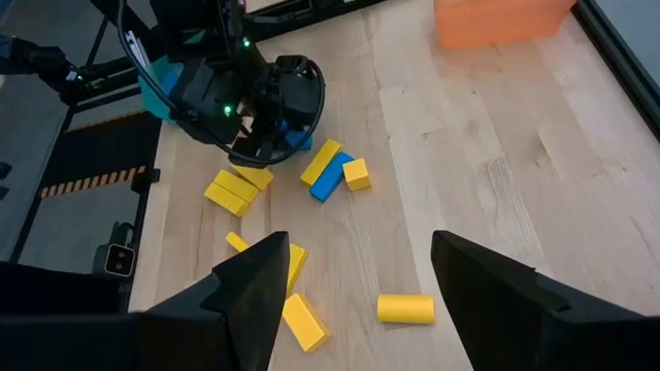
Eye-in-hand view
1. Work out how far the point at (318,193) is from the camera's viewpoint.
46.3 centimetres.
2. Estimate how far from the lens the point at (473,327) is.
8.2 centimetres.
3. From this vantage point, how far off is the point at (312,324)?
37.6 centimetres.
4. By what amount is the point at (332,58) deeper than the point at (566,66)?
13.5 centimetres.
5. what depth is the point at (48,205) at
188.0 centimetres.
